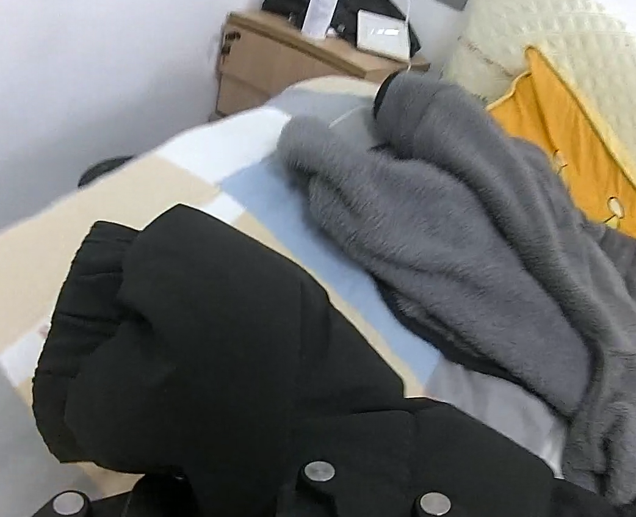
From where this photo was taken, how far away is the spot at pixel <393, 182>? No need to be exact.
approximately 34 cm

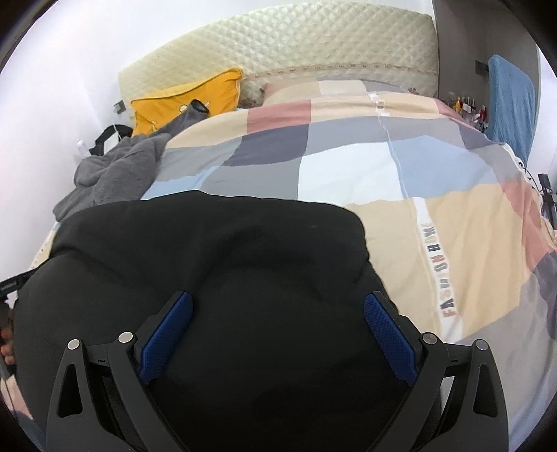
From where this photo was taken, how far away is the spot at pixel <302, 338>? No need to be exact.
approximately 10 cm

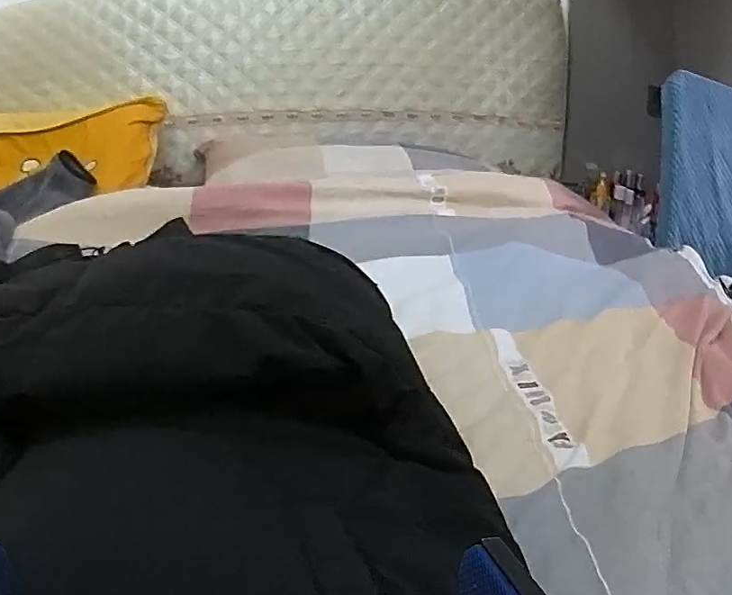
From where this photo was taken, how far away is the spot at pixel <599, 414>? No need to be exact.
approximately 44 cm

